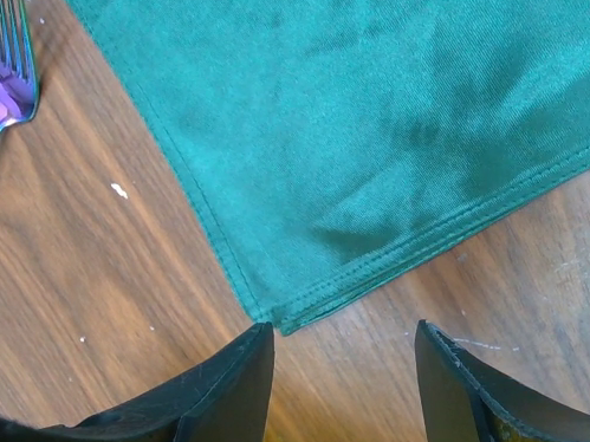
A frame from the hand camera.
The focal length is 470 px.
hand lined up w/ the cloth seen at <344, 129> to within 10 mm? no
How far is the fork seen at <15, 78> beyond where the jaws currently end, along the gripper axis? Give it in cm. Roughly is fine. 11 cm
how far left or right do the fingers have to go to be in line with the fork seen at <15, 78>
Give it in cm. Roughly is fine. left by 14 cm
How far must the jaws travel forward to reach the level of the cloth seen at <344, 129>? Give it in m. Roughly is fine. 0.07 m
